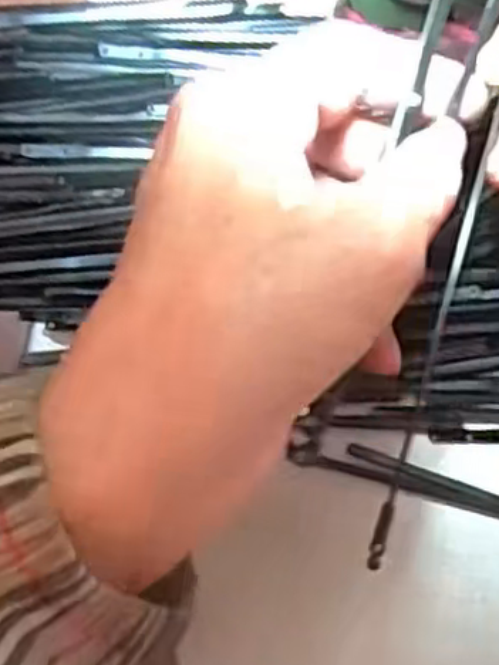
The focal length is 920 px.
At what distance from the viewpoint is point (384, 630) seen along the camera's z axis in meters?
0.280

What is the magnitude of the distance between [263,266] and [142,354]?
0.028 meters

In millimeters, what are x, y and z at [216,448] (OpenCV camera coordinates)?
(-6, 23, 179)

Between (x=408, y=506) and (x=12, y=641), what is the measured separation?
147 millimetres

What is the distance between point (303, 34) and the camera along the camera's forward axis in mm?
228

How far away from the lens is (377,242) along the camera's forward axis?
0.597 feet

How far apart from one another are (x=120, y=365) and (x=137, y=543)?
0.117 ft

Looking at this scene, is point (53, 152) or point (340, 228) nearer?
point (340, 228)

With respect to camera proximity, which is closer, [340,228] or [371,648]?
[340,228]

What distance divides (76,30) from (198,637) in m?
0.196

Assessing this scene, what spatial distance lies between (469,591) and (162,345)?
0.521 ft

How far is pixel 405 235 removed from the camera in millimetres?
185

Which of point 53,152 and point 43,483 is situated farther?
point 53,152

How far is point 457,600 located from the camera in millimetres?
282

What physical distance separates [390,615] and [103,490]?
0.143 m

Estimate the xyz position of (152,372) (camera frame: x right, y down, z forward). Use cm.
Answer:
(-1.8, 0.8, 17.3)

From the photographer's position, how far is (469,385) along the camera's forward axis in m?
0.292

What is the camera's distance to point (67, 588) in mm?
173

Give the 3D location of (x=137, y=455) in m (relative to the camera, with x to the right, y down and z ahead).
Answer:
(-0.021, 0.023, 0.172)

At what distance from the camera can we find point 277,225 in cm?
18.2

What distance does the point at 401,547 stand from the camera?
0.284 meters
